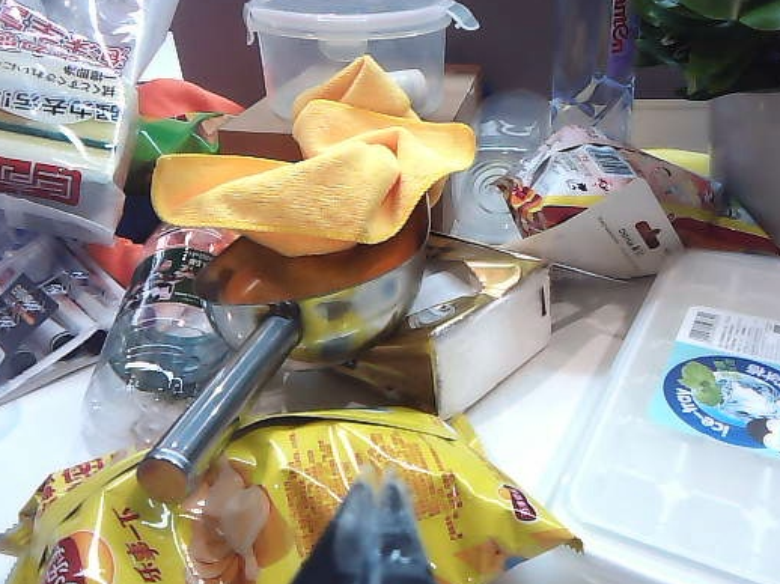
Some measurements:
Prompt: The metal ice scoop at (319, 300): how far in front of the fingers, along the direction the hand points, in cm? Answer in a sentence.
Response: The forward offset of the metal ice scoop at (319, 300) from the gripper's fingertips along the approach axis is 18.0 cm.

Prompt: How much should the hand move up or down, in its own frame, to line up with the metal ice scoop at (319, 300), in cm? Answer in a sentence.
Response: The TCP, moving up or down in the gripper's frame to center on the metal ice scoop at (319, 300), needs to go 10.4 cm down.

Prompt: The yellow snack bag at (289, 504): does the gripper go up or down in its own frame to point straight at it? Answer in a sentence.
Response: In gripper coordinates, the vertical direction toward the yellow snack bag at (289, 504) is down.

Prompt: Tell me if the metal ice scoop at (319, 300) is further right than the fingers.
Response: No.

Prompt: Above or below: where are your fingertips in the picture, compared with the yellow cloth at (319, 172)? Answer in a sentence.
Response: In the picture, the fingertips are below the yellow cloth at (319, 172).

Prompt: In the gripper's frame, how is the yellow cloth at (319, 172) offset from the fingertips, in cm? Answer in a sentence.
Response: The fingertips will meet the yellow cloth at (319, 172) after a gripper-frame move of 6.0 cm left, 8.8 cm down and 27.5 cm forward.

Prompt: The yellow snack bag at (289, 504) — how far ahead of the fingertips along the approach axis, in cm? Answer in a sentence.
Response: Moving straight along its axis, the tool tip reaches the level of the yellow snack bag at (289, 504) after 9.0 cm.

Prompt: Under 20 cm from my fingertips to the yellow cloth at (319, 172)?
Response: No.

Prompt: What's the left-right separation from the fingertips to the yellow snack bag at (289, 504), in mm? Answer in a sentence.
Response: Centering the tool tip on the yellow snack bag at (289, 504) calls for a sideways translation of 43 mm left.

